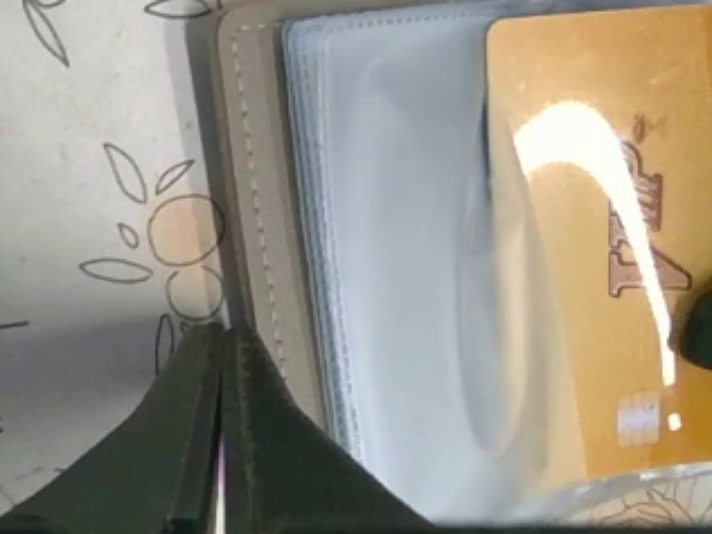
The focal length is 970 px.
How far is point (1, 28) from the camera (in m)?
0.135
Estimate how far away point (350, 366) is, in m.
0.158
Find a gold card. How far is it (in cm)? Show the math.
Pixel: (643, 100)
Edges: (639, 9), (663, 466)
Size in pixels = sqrt((663 - 639)**2 + (466 - 9)**2) = 458 px
Actual size ~ 8.4 cm
Depth = focal length * actual size / size in pixels = 970 * 8.4 / 458 = 17.8 cm
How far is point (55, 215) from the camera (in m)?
0.140
